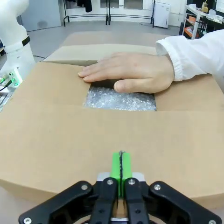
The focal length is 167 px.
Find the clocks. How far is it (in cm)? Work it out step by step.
Position in the image: (121, 99)
Endpoints: (87, 93), (154, 98)
Size in the image = sqrt((154 - 87)^2 + (98 - 93)^2) = 67 px
True size: about 10.6 cm
Distance from the camera = focal length * true size / size in the image = 167 * 10.6 / 67 = 26.4 cm
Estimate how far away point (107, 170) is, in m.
0.152
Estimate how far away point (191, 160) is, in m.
0.155
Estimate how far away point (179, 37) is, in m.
0.271
